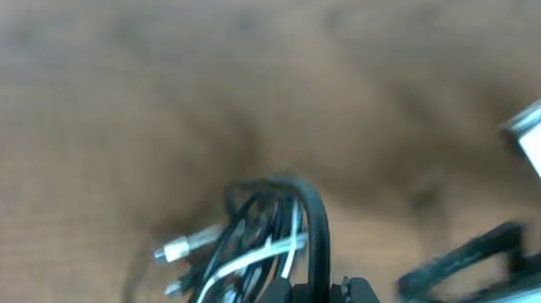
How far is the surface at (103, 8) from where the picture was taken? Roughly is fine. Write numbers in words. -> Nineteen inches.
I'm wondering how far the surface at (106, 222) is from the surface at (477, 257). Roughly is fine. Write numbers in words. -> Eleven inches.
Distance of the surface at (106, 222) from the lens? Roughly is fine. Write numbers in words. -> Sixteen inches.
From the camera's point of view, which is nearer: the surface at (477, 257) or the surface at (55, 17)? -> The surface at (477, 257).
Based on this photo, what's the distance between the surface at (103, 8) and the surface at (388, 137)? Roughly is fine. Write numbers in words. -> Twelve inches.
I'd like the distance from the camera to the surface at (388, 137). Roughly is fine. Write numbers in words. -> Eighteen inches.
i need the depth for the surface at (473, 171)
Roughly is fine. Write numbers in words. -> Eighteen inches.
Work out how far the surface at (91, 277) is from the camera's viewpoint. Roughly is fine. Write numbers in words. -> Fifteen inches.
